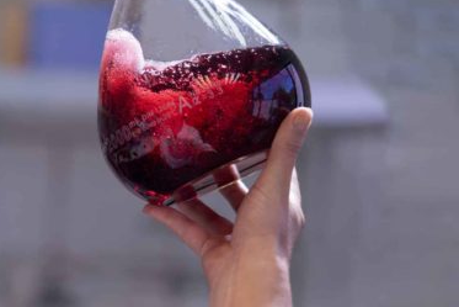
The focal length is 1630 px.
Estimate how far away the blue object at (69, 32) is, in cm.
257.0
